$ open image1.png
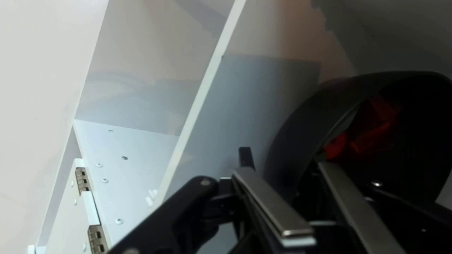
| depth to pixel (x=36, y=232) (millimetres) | 513 |
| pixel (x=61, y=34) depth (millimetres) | 385 |
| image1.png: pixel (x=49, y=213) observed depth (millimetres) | 446 |
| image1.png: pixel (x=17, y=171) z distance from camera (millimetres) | 445 |
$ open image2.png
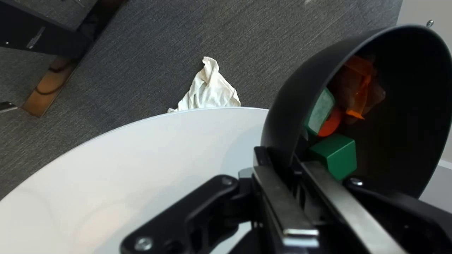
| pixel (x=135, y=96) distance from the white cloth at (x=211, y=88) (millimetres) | 331 |
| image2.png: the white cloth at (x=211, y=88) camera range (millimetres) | 1153 |
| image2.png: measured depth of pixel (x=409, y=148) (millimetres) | 207 |
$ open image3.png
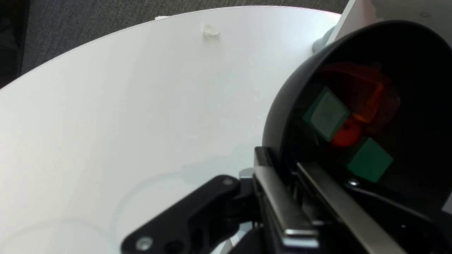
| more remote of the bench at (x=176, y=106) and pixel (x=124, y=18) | pixel (x=124, y=18) |
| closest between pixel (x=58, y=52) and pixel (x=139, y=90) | pixel (x=139, y=90) |
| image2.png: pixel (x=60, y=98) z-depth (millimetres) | 1052 |
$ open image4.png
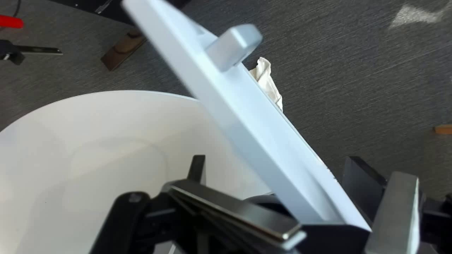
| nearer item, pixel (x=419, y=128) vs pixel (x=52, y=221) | pixel (x=52, y=221) |
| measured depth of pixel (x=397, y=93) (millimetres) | 1146 |
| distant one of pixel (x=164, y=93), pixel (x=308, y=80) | pixel (x=308, y=80) |
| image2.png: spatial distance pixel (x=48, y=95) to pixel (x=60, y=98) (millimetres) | 39 |
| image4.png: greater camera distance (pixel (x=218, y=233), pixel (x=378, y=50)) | pixel (x=378, y=50) |
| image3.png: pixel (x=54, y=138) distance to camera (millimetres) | 250 |
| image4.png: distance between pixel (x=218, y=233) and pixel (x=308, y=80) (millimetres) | 1176 |
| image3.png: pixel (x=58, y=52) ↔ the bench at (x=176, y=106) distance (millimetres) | 849 |
